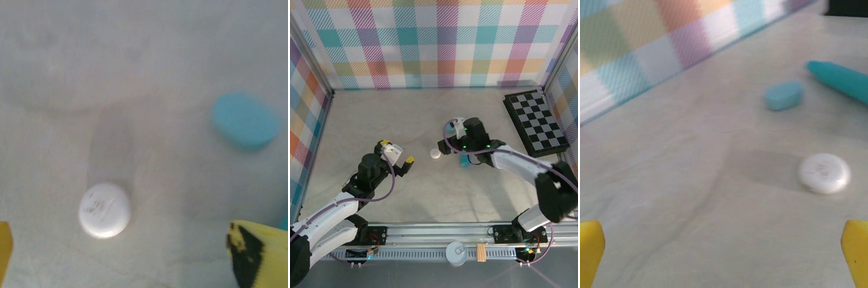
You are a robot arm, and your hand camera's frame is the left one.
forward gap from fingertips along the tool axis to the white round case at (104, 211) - 10 centimetres.
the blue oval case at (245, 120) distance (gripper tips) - 17 centimetres.
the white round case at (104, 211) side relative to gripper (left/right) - Left.
